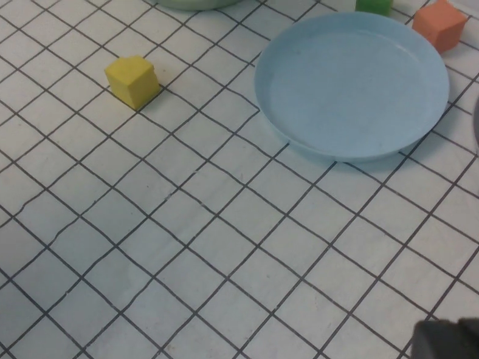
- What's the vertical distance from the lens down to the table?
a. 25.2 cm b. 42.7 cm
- b.
